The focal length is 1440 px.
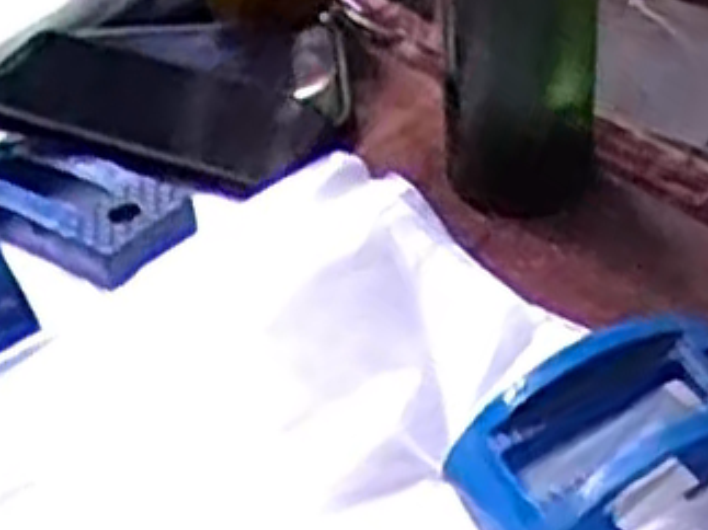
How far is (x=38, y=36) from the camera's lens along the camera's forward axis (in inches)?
28.75

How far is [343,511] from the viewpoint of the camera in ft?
1.739

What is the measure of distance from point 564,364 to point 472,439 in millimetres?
43

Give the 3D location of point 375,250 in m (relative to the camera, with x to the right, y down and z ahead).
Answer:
(0.009, -0.006, 0.588)

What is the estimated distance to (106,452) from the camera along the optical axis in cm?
53.6

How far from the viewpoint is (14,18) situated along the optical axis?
29.79 inches

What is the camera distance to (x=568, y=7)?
24.82 inches

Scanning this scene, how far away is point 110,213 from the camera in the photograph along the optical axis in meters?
0.636

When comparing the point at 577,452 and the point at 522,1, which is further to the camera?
the point at 522,1

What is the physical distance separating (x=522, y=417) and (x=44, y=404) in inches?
6.82

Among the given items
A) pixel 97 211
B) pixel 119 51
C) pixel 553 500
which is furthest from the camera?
pixel 119 51

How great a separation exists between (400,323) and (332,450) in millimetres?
61

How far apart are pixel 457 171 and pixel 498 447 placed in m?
0.192

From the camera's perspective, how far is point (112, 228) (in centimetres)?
63.1

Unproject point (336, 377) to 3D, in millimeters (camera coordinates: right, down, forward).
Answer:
(-6, 43, 555)

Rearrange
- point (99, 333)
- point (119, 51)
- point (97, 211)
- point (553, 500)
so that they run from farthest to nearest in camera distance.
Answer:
point (119, 51), point (97, 211), point (99, 333), point (553, 500)

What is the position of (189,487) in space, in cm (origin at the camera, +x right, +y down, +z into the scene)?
(-5.9, 8.0, 53.5)

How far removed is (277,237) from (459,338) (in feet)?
0.275

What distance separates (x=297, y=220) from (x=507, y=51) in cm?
12.2

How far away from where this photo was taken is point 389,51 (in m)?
0.780

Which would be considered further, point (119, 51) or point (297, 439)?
point (119, 51)

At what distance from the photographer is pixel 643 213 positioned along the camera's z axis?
2.217ft

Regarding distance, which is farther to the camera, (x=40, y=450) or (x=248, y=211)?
(x=248, y=211)
